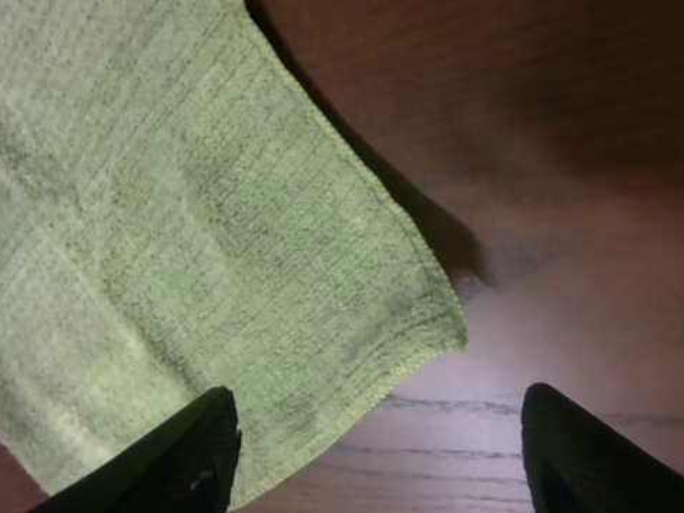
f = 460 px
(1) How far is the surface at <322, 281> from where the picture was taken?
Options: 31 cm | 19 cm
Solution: 19 cm
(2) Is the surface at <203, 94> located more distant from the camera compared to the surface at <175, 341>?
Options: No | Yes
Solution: No
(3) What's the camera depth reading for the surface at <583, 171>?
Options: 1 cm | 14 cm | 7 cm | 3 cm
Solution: 14 cm
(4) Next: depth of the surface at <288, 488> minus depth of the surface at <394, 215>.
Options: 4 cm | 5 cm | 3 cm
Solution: 5 cm
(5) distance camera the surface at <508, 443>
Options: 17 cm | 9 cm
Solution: 17 cm
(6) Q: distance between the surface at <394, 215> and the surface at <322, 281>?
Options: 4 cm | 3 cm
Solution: 4 cm
